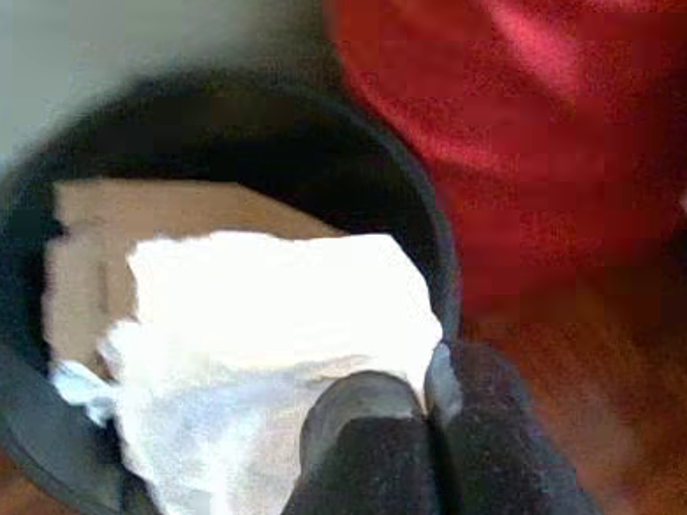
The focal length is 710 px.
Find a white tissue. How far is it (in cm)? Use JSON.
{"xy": [252, 320], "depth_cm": 10.7}
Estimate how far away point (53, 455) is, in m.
0.40
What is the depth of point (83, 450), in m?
0.42
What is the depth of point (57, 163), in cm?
44.8
